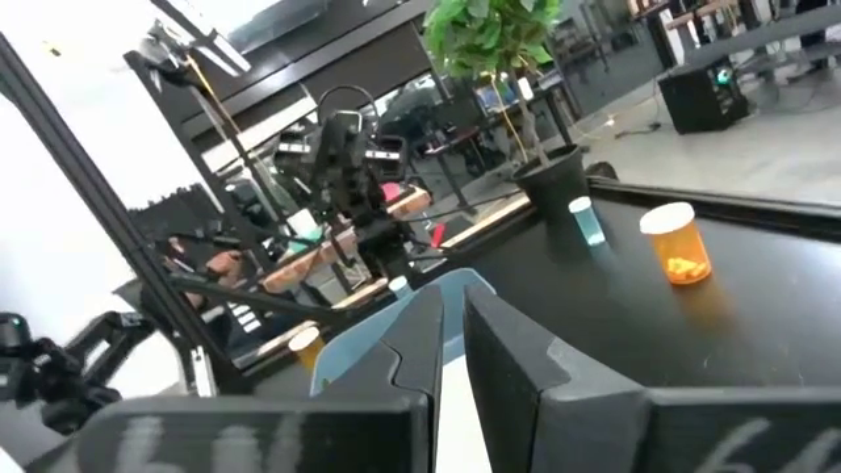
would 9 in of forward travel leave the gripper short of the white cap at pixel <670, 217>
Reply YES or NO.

YES

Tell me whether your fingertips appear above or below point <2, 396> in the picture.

above

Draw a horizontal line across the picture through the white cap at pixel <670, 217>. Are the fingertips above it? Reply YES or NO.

NO

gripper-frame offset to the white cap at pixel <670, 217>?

8.8 in to the right / 2.8 in down / 11.0 in forward

